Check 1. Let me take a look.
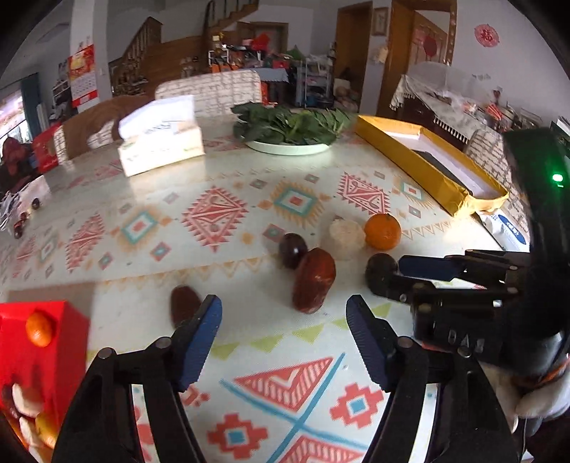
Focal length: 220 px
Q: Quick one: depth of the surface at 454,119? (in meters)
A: 0.91 meters.
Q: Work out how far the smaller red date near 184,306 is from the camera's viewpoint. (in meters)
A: 0.13 meters.
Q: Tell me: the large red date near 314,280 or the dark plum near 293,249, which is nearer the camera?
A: The large red date.
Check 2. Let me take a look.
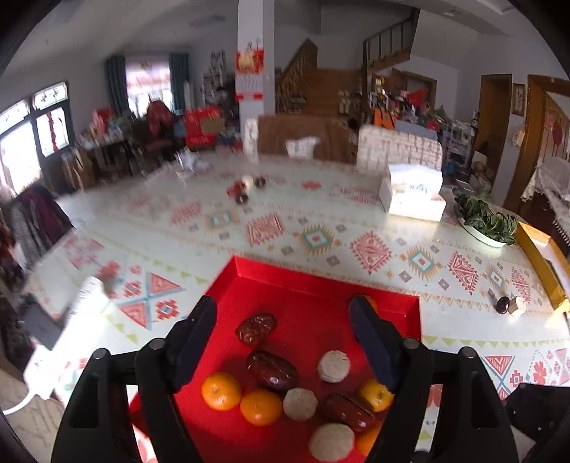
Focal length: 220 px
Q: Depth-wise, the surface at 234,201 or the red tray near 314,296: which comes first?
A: The red tray near 314,296.
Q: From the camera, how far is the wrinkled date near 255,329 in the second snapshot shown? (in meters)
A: 0.20 meters.
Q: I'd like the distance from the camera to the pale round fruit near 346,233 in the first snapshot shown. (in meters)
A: 0.18 meters.
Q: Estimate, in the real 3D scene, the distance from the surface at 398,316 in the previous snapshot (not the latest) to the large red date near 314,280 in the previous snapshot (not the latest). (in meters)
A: 0.08 meters.
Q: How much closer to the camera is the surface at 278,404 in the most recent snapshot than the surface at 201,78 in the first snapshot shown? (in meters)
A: 0.46 meters.
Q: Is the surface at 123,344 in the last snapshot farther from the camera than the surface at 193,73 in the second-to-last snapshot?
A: No.
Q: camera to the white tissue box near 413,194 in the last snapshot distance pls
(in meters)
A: 0.38 meters.
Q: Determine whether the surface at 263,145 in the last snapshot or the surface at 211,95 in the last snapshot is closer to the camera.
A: The surface at 263,145 in the last snapshot.
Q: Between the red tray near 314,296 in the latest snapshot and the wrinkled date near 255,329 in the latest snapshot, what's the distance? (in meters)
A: 0.09 meters.
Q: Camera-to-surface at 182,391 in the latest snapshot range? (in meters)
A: 0.16 meters.
